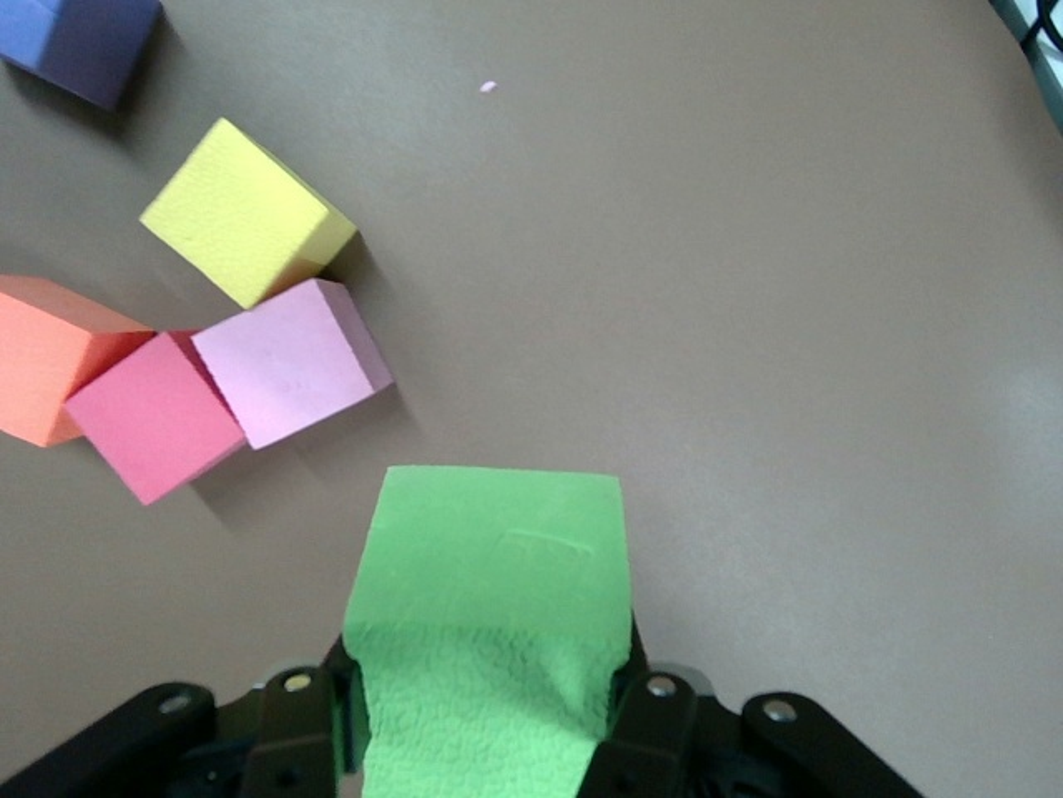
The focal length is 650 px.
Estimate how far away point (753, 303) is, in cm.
36.9
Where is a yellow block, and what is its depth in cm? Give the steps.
Location: (246, 213)
Opposite edges: (204, 275), (291, 172)
Size in pixels = sqrt((291 - 204)^2 + (275 - 172)^2) = 135 px
Physical size ≈ 6.0 cm
Distance from the camera = focal length * physical size / size in pixels = 650 * 6.0 / 135 = 28.9 cm
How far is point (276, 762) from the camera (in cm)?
8.7
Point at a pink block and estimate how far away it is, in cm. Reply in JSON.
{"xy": [294, 361], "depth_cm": 29.7}
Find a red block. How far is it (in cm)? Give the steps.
Location: (156, 416)
Opposite edges: (120, 362), (196, 476)
Size in pixels = sqrt((196 - 120)^2 + (476 - 362)^2) = 137 px
Physical size ≈ 6.2 cm
Distance from the camera = focal length * physical size / size in pixels = 650 * 6.2 / 137 = 29.4 cm
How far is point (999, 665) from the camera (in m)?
0.410
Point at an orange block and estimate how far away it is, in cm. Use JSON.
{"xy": [44, 358], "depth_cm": 29.0}
